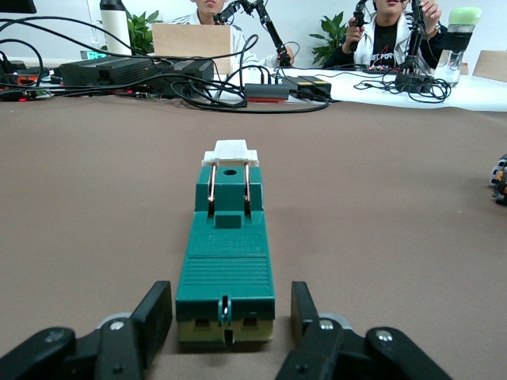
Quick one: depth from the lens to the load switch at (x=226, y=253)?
About 6.1 in
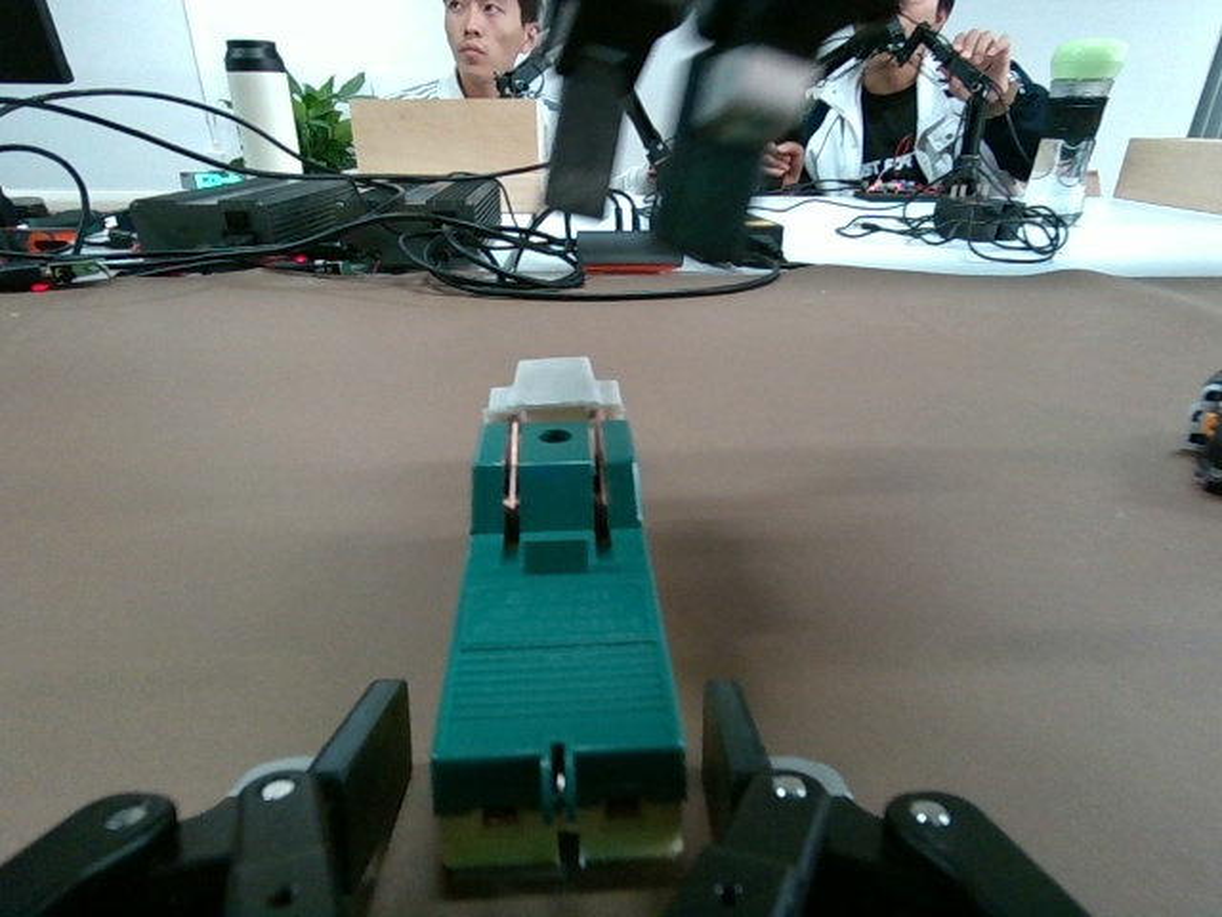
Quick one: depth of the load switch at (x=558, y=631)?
About 5.9 in
